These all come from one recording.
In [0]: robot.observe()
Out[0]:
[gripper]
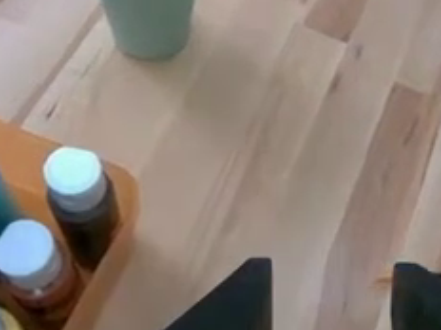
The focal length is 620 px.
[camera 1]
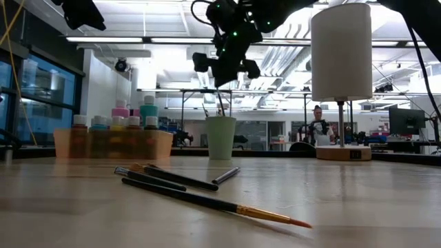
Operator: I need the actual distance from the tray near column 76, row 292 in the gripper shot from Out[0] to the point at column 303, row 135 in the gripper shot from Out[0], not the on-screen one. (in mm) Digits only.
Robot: 194
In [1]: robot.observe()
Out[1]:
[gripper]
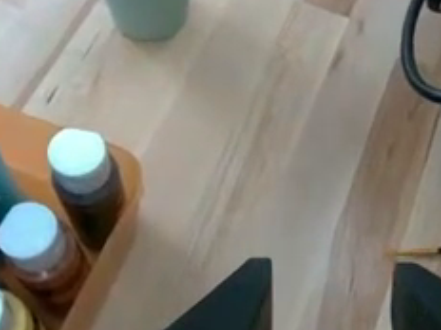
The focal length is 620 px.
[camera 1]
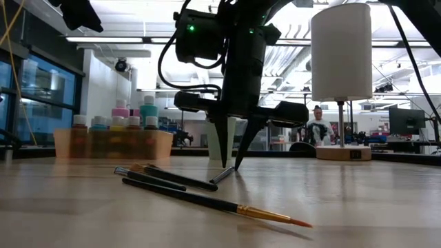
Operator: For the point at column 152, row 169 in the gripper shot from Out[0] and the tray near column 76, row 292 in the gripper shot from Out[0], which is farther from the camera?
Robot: point at column 152, row 169 in the gripper shot from Out[0]
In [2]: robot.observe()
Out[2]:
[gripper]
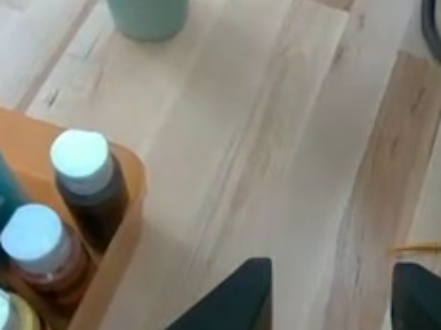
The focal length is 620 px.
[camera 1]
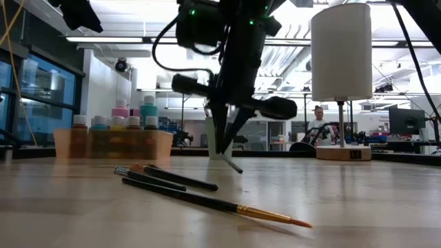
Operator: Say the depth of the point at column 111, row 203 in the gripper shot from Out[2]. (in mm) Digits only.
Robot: 318
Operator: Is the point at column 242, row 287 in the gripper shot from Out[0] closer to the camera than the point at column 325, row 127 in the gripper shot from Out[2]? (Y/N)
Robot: Y
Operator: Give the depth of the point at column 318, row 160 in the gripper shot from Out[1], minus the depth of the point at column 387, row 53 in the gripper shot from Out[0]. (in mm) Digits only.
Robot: -62
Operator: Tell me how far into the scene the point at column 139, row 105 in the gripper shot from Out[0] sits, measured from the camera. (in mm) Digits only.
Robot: 441
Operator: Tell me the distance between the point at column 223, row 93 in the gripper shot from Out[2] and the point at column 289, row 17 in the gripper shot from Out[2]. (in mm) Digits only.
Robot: 86
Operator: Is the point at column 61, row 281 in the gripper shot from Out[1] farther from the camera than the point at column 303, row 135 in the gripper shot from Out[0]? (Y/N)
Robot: N
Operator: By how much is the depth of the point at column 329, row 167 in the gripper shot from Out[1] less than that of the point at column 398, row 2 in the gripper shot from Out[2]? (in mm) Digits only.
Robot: 65
